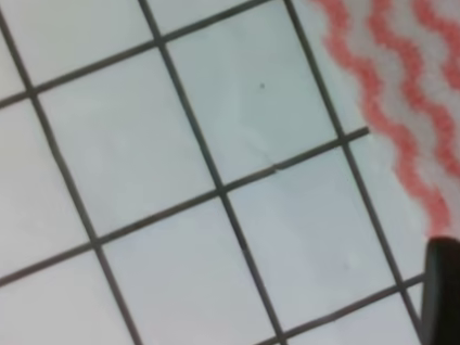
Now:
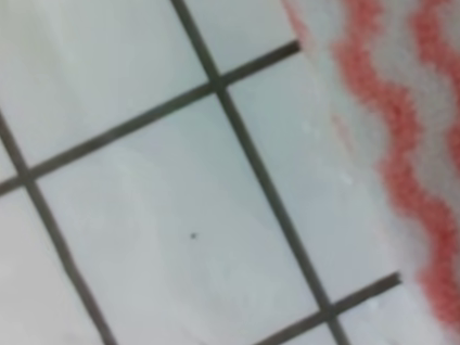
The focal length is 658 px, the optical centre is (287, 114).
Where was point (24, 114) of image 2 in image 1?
[161, 1]
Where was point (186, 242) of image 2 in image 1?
[257, 89]
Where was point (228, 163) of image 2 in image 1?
[286, 41]
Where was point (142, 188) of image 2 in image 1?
[232, 53]
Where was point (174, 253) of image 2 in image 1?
[249, 96]
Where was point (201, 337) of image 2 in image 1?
[263, 150]
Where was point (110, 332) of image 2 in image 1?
[206, 143]
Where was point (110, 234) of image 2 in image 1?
[210, 81]
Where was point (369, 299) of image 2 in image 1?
[369, 134]
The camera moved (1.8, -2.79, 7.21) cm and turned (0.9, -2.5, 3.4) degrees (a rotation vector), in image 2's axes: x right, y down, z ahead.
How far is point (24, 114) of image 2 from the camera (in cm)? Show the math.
Match in image 1: (161, 1)
Lens distortion: small
Corrected for the turn = (161, 1) rotated by (-0.9, 2.5, -3.4) degrees = (185, 19)
Shift in x = 185 - 24 = 161 px
Pixels from centre = 185 - 287 = -102 px
Depth = (focal length * move right - pixels from centre * move ahead) / shift = (658 * 1.8 - (-102) * 7.21) / 161 = (1184.4 - (-735.42)) / 161 = 1919.82 / 161 = 11.9 cm
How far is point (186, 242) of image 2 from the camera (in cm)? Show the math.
Match in image 1: (257, 89)
Lens distortion: small
Corrected for the turn = (257, 89) rotated by (-0.9, 2.5, -3.4) degrees = (285, 100)
Shift in y = 100 - 242 = -142 px
Pixels from centre = 100 - 114 = -14 px
Depth = (focal length * move down - pixels from centre * move ahead) / shift = (658 * (-2.79) - (-14) * 7.21) / (-142) = (-1835.82 - (-100.94)) / (-142) = -1734.88 / (-142) = 12.2 cm
